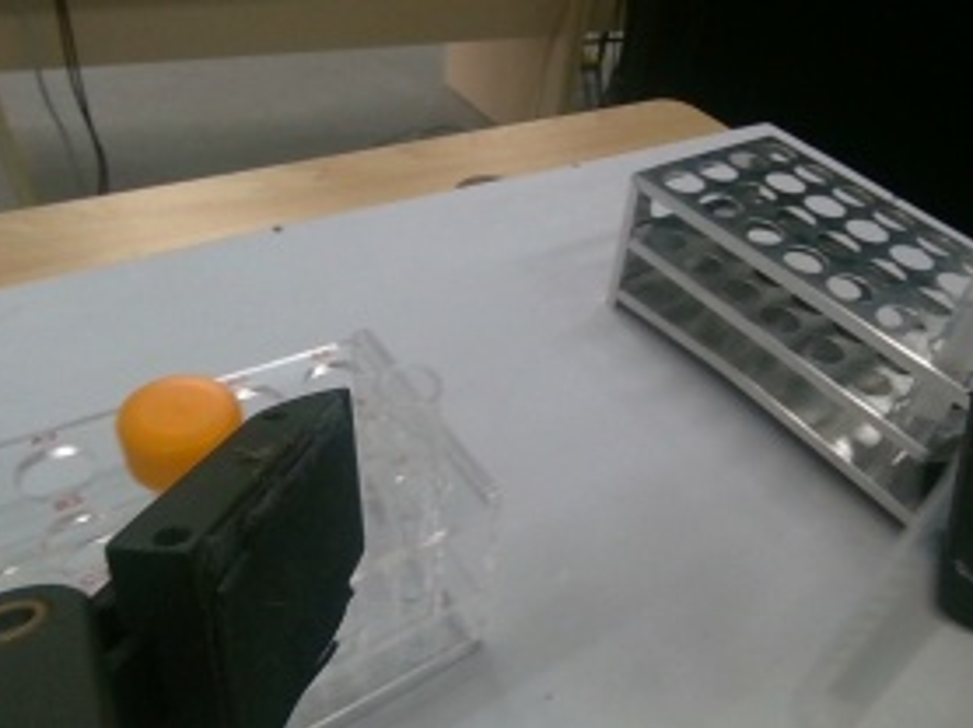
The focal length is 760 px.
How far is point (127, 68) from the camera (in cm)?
204.8
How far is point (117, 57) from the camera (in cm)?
126.8
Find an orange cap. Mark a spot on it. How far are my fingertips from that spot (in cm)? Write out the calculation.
Where the fingertips would meet: at (644, 433), depth ≈ 11.2 cm
Orange cap: at (176, 418), depth ≈ 13.4 cm
Forward = object depth - fingertip depth = 13.4 - 11.2 = 2.2 cm
Right of the fingertips ≈ -8.1 cm
Down from the fingertips ≈ -0.2 cm
Total distance = √(forward² + right² + down²) = √(2.2² + (-8.1)² + (-0.2)²) = 8.4 cm
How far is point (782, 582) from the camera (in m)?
0.283
